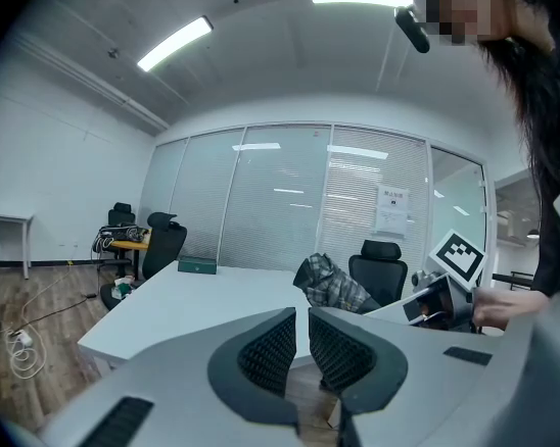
Question: what is distance of point (214, 148) to the camera
(in metres) No need to be exact.
Answer: approximately 1.9 m

Question: please estimate depth for point (172, 181)
(in metres) No need to be exact.
Answer: approximately 2.1 m

Question: Check which of point (233, 166) and point (421, 231) is farther from the camera.
Answer: point (233, 166)

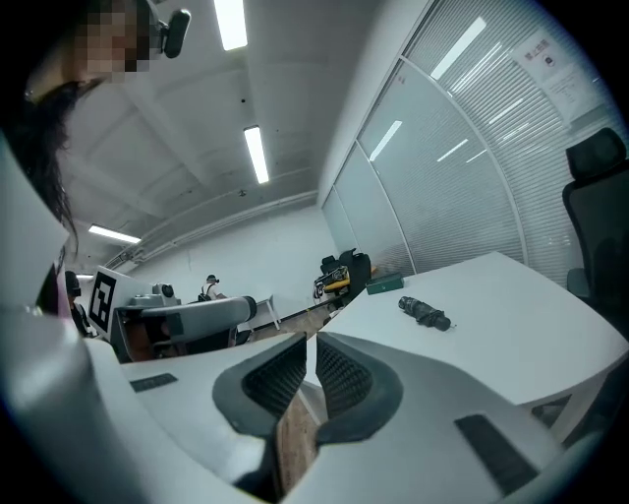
Question: what is distance of point (231, 145) to the camera
(in metres) No need to be exact.
Answer: approximately 2.1 m

Question: please estimate depth for point (251, 154)
(in metres) No need to be exact.
Answer: approximately 1.7 m

Question: Check which of point (213, 364) and point (360, 230) is farther from the camera.
Answer: point (360, 230)

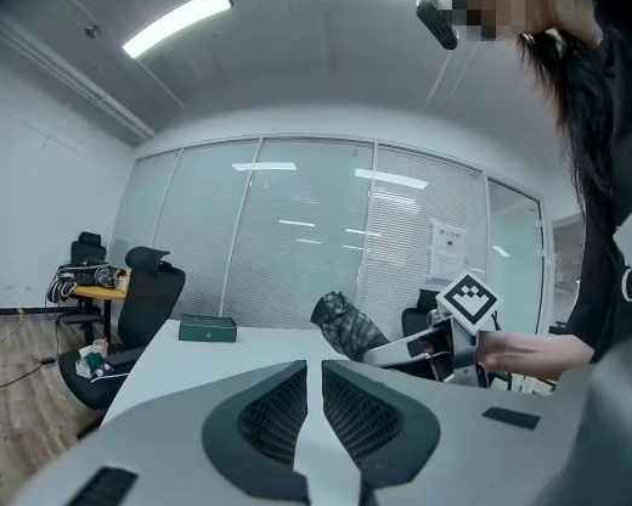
Question: what is distance of point (180, 198) to the camera
(in metres) No need to be exact.
Answer: approximately 1.6 m

Question: please estimate depth for point (342, 279)
(in metres) No need to be exact.
Answer: approximately 1.3 m

Question: Check which of point (445, 333) and point (159, 228) is farther from the camera.
Answer: point (159, 228)

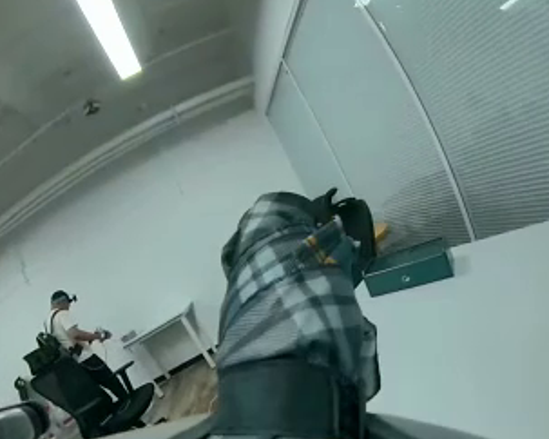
Question: what is distance of point (200, 316) to the camera
(in metres) No need to be exact.
Answer: approximately 3.0 m

Question: please estimate depth for point (252, 109)
(in metres) No need to be exact.
Answer: approximately 3.3 m

Question: Check which of point (173, 269) and point (321, 142) is farther from the camera.
Answer: point (173, 269)

